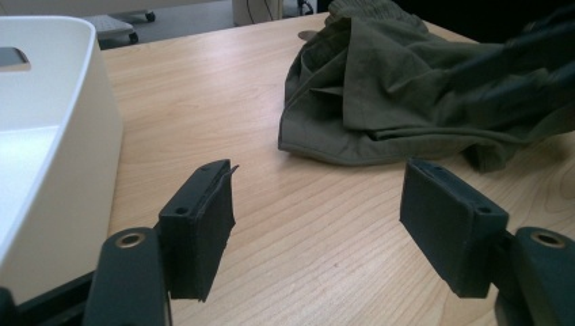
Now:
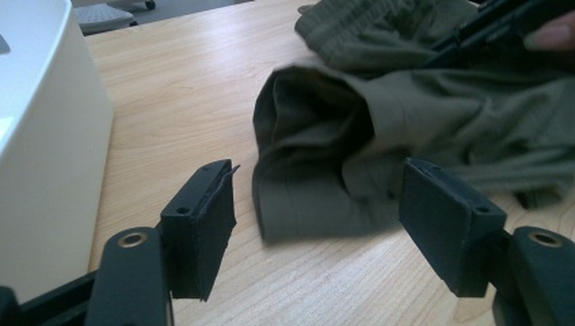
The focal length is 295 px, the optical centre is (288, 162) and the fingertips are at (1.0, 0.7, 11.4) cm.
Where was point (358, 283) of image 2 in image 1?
[352, 296]
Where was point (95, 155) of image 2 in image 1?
[107, 166]
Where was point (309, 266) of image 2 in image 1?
[307, 280]
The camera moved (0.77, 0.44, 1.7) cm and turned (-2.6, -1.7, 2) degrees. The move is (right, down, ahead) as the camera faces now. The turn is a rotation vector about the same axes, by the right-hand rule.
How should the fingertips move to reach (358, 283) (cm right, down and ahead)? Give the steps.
Match in image 1: (352, 296)
Lens distortion: small
Corrected for the turn = (352, 296) rotated by (2.6, 1.7, -2) degrees = (364, 279)
Shift in x = 364 - 358 = 6 px, too small to triangulate
Estimated depth: about 16.8 cm
Right of the camera = (x - centre x) * depth / focal length = (358 - 288) * 16.8 / 295 = 4.0 cm
Down from the camera = (y - centre y) * depth / focal length = (283 - 162) * 16.8 / 295 = 6.9 cm
From the fingertips = (right, down, depth) - fingertips = (4.0, 6.9, 16.8) - (1.0, 0.7, 11.4) = (3.0, 6.2, 5.4) cm
Would closing now pinch that exact spot? no
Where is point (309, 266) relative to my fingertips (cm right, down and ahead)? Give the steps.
Match in image 1: (307, 280)
Lens distortion: small
Corrected for the turn = (307, 280) rotated by (2.6, 1.7, -2) degrees = (319, 264)
Shift in x = 319 - 309 = 10 px
Pixels from centre = 319 - 288 = 31 px
Depth = (focal length * move right - pixels from centre * move ahead) / shift = (295 * 0.77 - 31 * 1.7) / 10 = (227.15 - 52.7) / 10 = 174.45 / 10 = 17.4 cm
Right of the camera = (x - centre x) * depth / focal length = (309 - 288) * 17.4 / 295 = 1.2 cm
Down from the camera = (y - centre y) * depth / focal length = (266 - 162) * 17.4 / 295 = 6.1 cm
From the fingertips = (right, down, depth) - fingertips = (1.2, 6.1, 17.4) - (1.0, 0.7, 11.4) = (0.2, 5.4, 6.0) cm
Would closing now pinch that exact spot? no
